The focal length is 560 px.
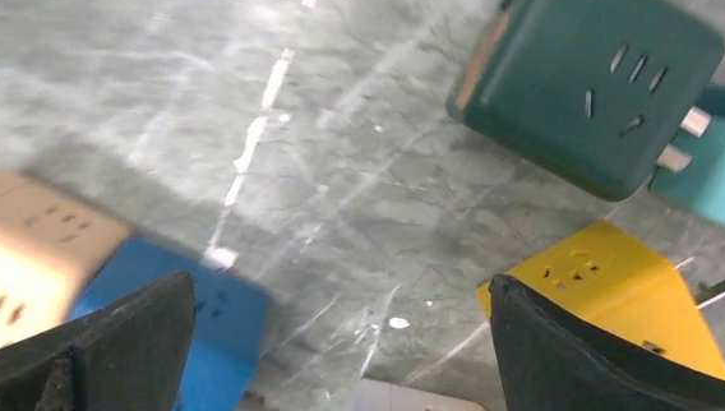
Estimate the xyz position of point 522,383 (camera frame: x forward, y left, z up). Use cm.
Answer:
(11.1, -3.2, -3.6)

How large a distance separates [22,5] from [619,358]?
0.232 m

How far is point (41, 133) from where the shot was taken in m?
0.220

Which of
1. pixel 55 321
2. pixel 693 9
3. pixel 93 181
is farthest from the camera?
pixel 93 181

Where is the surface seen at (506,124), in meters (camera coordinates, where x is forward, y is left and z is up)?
(0.158, -0.041, 0.023)

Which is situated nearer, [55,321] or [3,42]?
[55,321]

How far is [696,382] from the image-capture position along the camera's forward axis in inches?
3.00

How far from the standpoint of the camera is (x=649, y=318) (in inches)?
6.61

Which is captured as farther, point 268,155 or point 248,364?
point 268,155

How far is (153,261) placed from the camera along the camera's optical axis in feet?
0.656

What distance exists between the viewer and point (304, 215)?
22.5 centimetres

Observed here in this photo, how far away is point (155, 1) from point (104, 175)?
71mm

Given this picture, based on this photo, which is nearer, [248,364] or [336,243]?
[248,364]

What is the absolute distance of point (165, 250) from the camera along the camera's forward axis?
0.721 feet

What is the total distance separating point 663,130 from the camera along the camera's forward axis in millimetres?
157

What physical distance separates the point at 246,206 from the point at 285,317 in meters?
0.050

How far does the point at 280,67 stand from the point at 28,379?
0.515 feet

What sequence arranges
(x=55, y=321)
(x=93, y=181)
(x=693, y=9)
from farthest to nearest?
(x=93, y=181), (x=693, y=9), (x=55, y=321)

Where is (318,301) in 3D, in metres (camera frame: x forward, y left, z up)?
(0.233, 0.019, -0.041)

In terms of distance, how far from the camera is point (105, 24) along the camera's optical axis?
210mm

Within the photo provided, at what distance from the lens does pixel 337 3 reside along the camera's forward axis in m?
0.206

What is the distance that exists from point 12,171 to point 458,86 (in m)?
0.181
